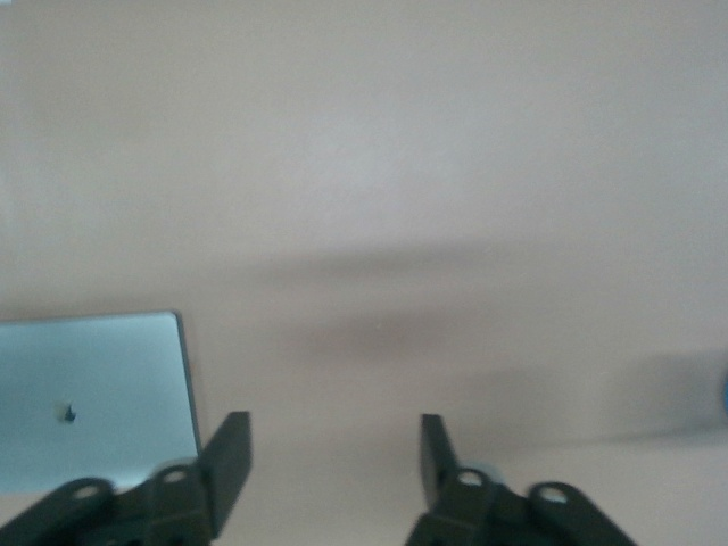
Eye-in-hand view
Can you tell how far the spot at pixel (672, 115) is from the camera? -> 466 millimeters
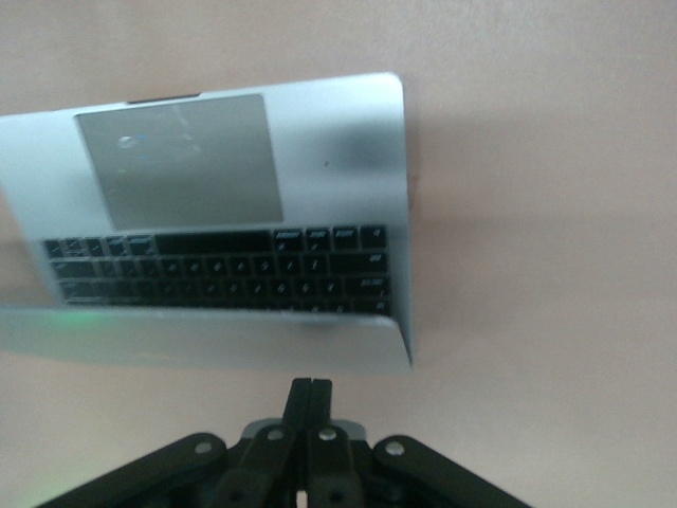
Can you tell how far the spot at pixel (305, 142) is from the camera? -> 258 millimeters
